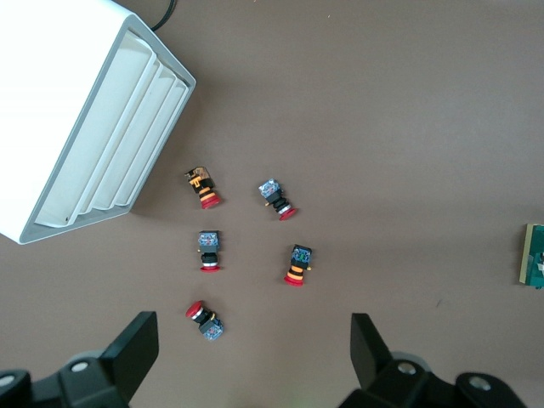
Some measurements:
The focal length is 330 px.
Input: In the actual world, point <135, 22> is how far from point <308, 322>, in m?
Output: roughly 0.584 m
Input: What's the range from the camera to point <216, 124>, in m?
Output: roughly 0.626 m
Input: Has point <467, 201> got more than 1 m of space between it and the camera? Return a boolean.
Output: false
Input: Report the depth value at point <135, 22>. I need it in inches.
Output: roughly 13.8 in
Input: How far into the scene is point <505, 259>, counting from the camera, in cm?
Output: roughly 66.1 cm
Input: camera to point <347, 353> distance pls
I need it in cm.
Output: roughly 68.2 cm
